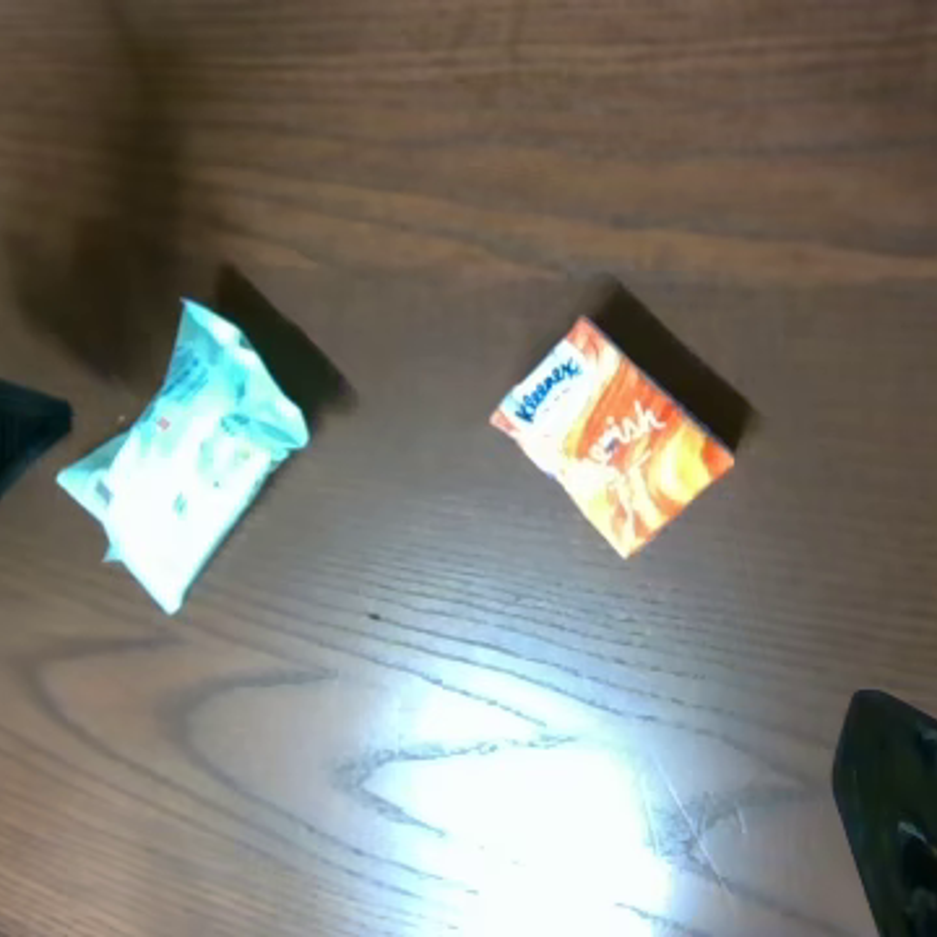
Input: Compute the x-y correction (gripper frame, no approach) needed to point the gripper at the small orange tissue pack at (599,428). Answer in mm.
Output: 71 to the right, 39 down
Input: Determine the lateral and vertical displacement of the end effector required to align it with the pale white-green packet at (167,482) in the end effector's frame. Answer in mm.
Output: 100 to the left, 89 down
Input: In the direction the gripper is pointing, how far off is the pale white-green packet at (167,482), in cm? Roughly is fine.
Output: 26
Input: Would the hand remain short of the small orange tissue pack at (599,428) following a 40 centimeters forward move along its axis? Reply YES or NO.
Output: NO
